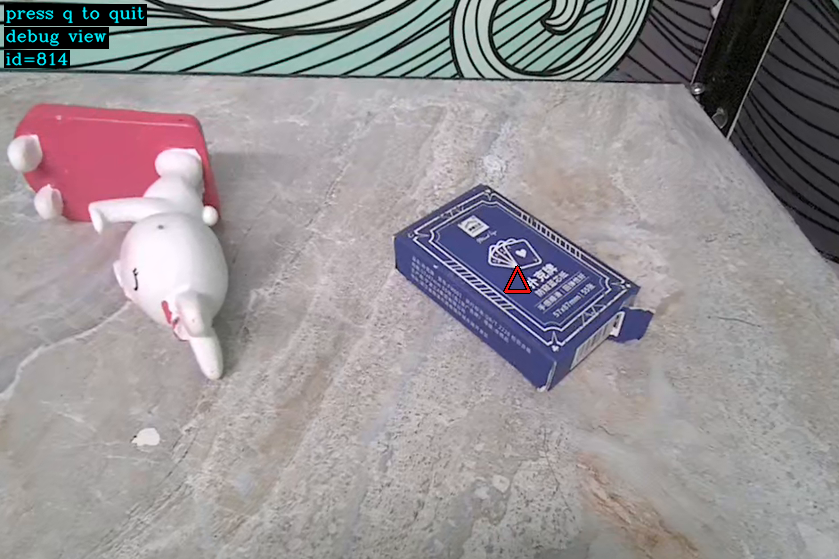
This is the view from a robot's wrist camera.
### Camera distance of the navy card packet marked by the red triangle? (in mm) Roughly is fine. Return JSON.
{"result_mm": 258}

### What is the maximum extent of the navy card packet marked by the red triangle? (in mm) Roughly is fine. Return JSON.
{"result_mm": 94}

